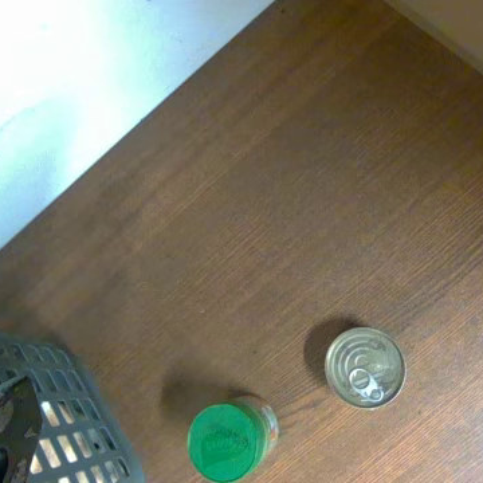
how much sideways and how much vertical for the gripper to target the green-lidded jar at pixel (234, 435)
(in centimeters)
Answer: left: 3.0 centimeters, down: 24.2 centimeters
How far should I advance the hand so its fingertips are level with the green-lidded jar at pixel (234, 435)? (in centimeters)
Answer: about 20.2 centimeters
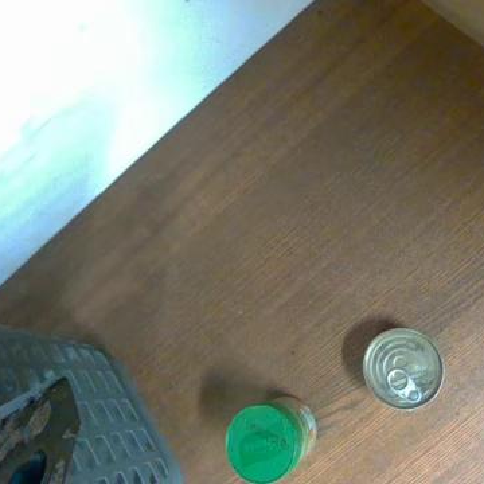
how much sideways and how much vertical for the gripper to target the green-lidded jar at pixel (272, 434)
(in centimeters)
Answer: left: 3.0 centimeters, down: 24.1 centimeters
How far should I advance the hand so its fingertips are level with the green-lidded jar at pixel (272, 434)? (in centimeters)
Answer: about 20.3 centimeters
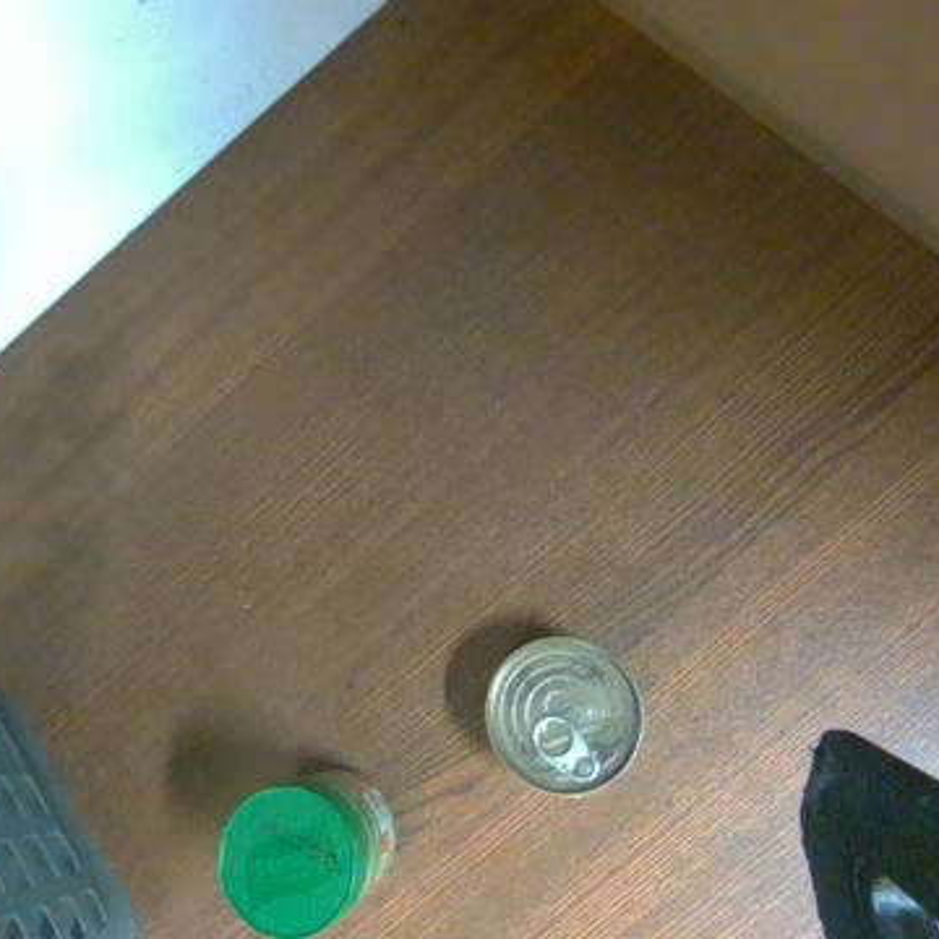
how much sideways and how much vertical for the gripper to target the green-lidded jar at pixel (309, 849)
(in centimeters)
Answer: left: 3.0 centimeters, down: 24.2 centimeters
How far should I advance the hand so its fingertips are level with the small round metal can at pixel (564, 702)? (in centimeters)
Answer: about 26.0 centimeters
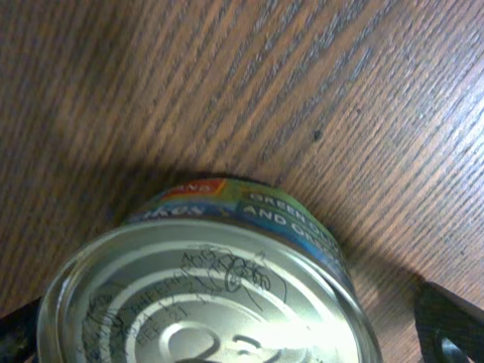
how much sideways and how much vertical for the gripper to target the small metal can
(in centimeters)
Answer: left: 0.8 centimeters, up: 2.5 centimeters
